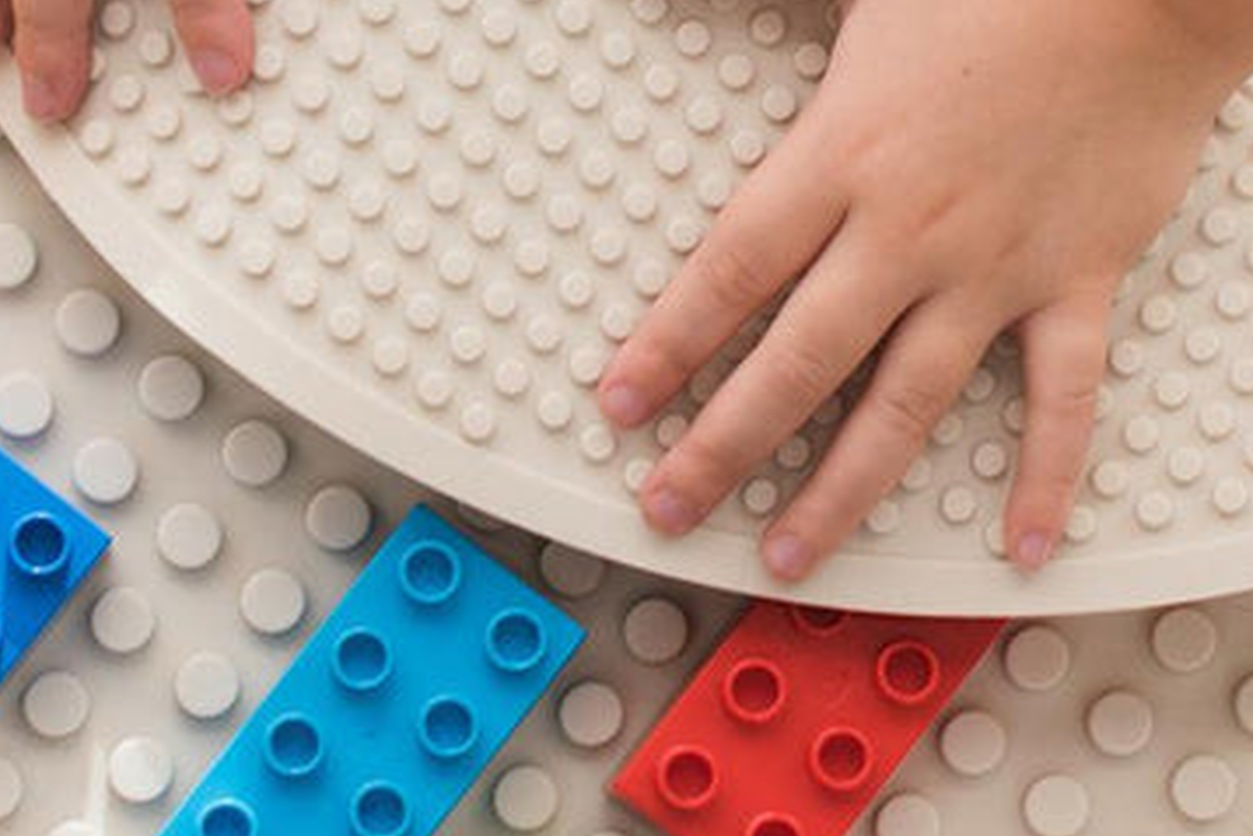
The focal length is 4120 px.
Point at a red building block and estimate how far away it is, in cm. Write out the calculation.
Pixel: (792, 736)
Edges: (663, 830), (992, 620)
Span in the image = sqrt((992 - 663)^2 + (830 - 620)^2) = 390 px
Actual span ≈ 5.8 cm
Depth = focal length * actual span / span in the image = 4120 * 5.8 / 390 = 61.3 cm
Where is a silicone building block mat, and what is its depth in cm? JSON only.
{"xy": [215, 498], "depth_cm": 62.4}
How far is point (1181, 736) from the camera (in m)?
0.623
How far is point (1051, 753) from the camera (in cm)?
62.1
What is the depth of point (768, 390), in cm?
60.3
